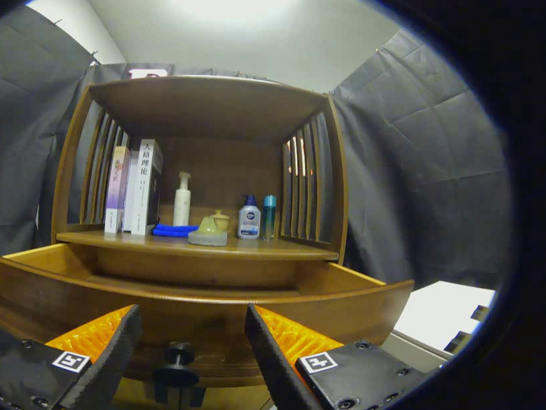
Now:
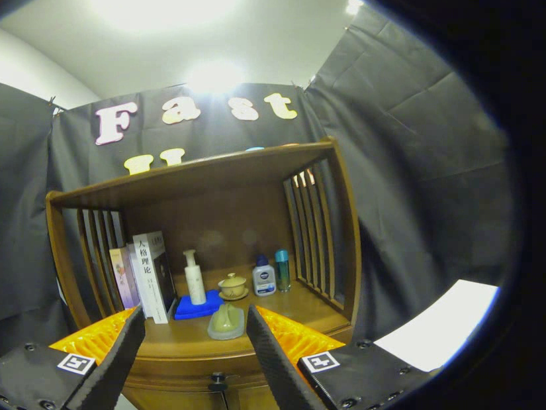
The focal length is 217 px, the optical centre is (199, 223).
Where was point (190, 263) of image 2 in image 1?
[183, 187]
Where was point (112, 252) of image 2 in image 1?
[117, 149]
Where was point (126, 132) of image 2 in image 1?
hidden
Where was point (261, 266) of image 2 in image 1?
[249, 206]
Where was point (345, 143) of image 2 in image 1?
[346, 147]
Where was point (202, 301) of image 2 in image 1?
[185, 224]
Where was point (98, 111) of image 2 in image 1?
[131, 70]
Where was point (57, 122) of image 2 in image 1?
[92, 71]
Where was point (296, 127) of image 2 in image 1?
hidden
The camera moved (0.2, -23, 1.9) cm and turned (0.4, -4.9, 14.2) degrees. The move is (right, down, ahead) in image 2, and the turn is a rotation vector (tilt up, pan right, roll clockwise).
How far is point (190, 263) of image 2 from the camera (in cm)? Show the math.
Same point in image 1: (183, 187)
Lens distortion: too large to triangulate
Estimated depth: about 58.7 cm
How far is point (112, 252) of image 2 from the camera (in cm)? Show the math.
Same point in image 1: (117, 149)
Lens distortion: too large to triangulate
Estimated depth: about 48.6 cm
